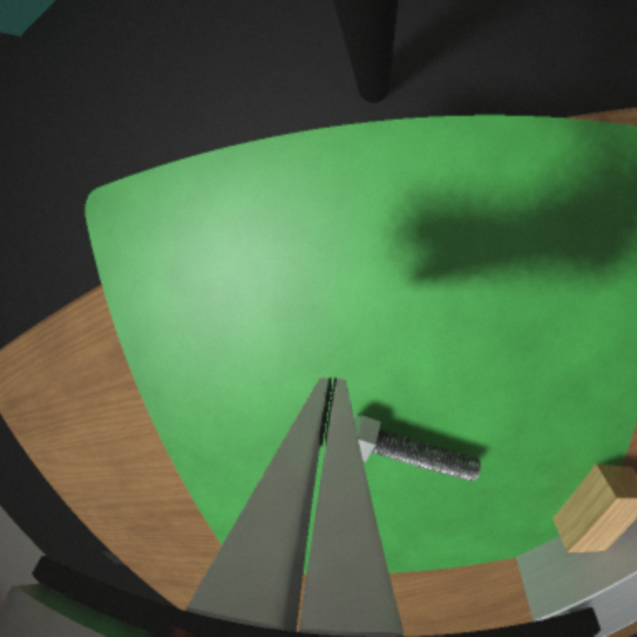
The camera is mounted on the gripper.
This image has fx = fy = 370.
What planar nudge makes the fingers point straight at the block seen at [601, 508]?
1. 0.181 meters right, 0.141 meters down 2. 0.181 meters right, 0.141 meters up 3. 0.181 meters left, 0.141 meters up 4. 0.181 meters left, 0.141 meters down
1.
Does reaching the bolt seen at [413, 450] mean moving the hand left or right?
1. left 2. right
2.
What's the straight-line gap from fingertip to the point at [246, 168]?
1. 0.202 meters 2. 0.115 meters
2.
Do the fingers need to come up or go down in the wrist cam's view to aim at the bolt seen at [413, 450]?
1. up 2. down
2.
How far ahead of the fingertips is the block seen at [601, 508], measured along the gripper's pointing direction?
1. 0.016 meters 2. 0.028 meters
2.
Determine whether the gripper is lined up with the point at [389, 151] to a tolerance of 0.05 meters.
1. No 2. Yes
1.
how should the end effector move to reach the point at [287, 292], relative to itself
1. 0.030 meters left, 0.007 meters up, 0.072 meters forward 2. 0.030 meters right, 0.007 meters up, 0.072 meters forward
1.
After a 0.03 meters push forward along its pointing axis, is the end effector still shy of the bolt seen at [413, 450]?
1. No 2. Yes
2.
